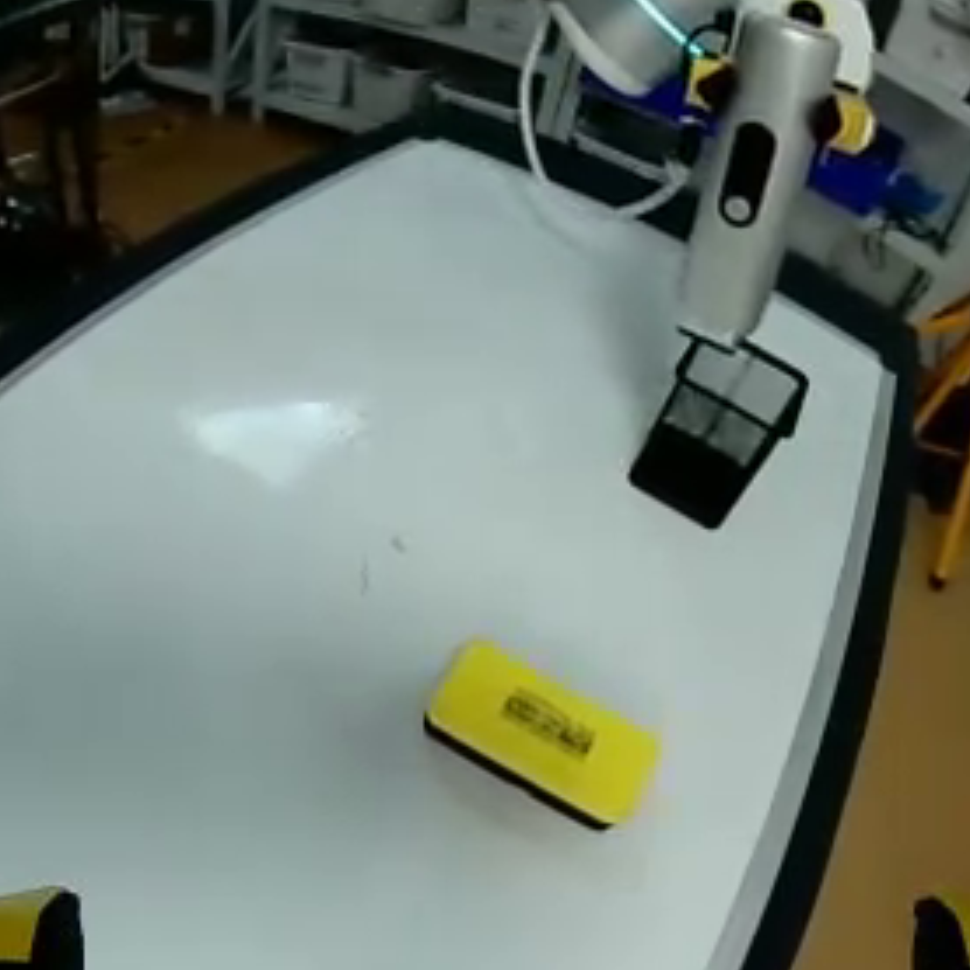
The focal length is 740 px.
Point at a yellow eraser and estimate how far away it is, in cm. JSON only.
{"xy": [555, 744], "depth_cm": 34.4}
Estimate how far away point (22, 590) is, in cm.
35.3
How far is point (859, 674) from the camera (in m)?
0.44
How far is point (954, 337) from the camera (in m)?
1.92
